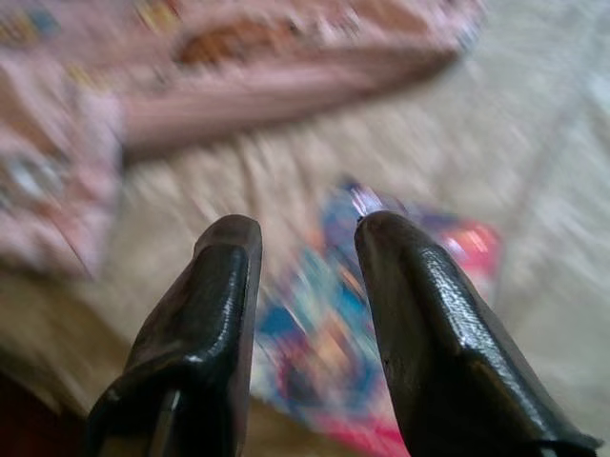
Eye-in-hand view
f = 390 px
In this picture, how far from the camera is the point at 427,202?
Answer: 0.364 m
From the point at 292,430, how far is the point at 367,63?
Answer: 0.425 m
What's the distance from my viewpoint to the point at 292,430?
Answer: 0.244 m
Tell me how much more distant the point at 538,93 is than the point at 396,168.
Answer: 0.087 m
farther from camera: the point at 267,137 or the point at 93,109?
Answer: The point at 267,137
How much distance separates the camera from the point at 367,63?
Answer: 0.485 m
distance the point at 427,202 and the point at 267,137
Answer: 0.193 m
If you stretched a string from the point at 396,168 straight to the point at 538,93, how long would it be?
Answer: 0.251 m
